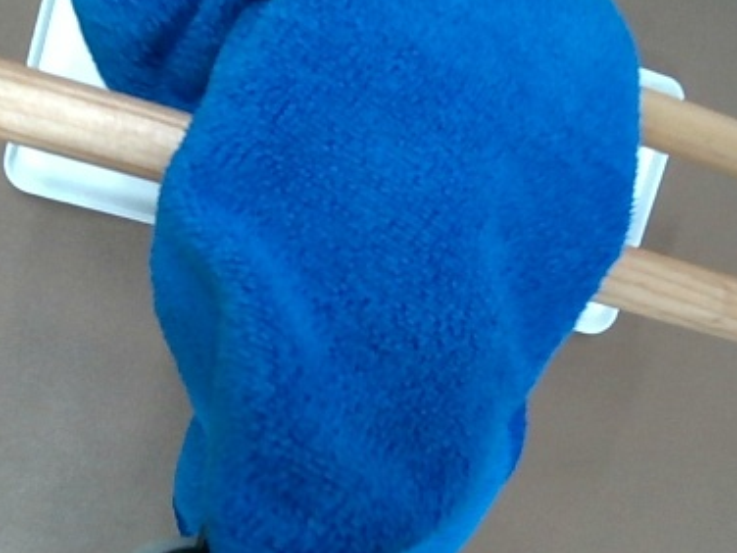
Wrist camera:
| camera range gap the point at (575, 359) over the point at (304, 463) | 20.6 cm |
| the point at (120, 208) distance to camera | 26.4 cm |
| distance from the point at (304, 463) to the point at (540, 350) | 5.2 cm |
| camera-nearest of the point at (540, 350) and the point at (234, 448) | The point at (234, 448) |
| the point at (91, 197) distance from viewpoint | 26.0 cm |
